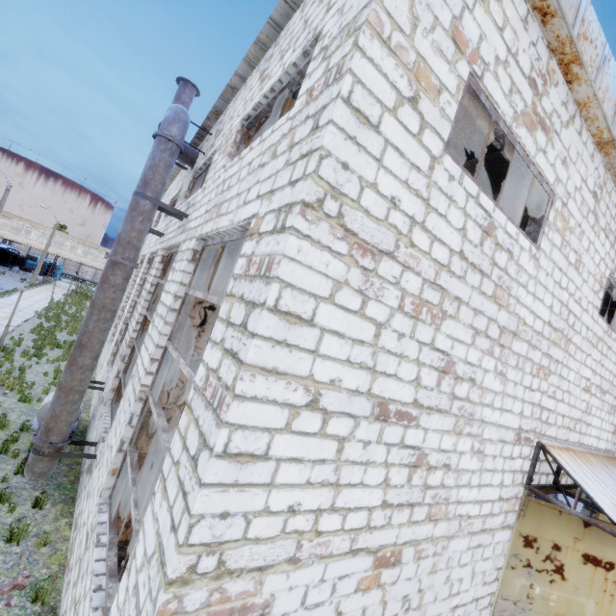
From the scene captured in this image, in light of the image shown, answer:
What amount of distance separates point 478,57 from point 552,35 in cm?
178

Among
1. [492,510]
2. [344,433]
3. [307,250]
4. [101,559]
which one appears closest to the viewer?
[307,250]

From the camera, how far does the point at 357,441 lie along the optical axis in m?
3.39

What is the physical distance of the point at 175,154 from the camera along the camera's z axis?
7.68m

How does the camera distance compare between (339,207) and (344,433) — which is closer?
(339,207)

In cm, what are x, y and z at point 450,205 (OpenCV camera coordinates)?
(175, -125, 376)

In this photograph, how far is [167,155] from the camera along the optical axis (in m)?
7.51

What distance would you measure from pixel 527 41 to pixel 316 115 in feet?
11.9

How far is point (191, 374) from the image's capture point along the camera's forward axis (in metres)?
4.09

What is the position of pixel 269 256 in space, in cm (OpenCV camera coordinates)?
(-35, -48, 286)

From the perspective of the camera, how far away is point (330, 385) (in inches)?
122

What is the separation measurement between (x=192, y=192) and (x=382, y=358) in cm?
906

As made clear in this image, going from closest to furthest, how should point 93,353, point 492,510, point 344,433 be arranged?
point 344,433
point 492,510
point 93,353

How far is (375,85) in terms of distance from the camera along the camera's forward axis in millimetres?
2947

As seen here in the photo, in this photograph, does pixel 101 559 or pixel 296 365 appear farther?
pixel 101 559

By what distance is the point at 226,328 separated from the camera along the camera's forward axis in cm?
316

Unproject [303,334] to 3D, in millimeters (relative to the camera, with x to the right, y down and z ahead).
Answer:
(-40, 245, 2848)

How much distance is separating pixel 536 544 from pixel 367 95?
8248mm

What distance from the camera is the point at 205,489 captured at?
99.1 inches

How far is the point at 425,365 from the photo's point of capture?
388 cm

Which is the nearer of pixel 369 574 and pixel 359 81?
pixel 359 81

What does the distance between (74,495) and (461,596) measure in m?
9.01

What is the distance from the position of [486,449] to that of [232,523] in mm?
4245
